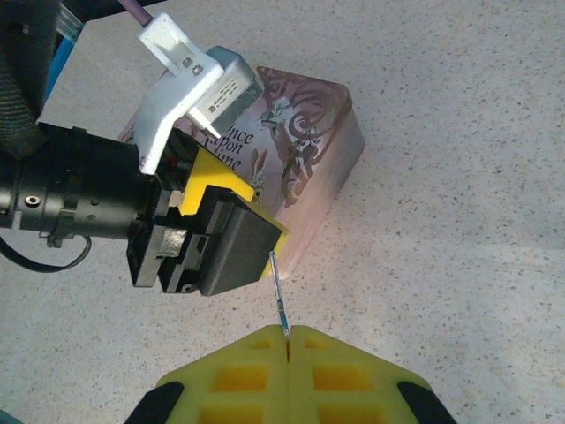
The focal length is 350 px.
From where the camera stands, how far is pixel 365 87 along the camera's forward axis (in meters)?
0.395

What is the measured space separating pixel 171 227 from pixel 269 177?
13.5 centimetres

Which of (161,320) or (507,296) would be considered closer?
(507,296)

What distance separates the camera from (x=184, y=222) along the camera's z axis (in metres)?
0.185

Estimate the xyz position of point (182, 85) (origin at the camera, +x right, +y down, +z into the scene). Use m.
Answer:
(-0.049, -0.063, 0.166)

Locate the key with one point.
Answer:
(280, 300)

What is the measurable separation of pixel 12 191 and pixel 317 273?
0.251 m

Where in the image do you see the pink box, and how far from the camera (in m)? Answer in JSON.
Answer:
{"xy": [309, 141], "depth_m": 0.293}

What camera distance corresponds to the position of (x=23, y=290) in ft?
1.670

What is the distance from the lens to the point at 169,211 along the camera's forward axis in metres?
0.183

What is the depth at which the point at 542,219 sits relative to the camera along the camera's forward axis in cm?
28.0

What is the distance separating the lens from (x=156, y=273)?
18.4 centimetres

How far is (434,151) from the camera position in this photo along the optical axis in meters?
0.336

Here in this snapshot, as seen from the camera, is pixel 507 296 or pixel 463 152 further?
pixel 463 152

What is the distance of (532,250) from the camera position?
10.84 inches

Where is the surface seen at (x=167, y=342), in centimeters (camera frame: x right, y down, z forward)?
(-12.8, 13.9, 37.8)

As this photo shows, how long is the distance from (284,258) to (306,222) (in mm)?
39

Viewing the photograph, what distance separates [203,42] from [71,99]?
11.87 inches

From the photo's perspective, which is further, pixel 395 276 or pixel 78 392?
pixel 78 392
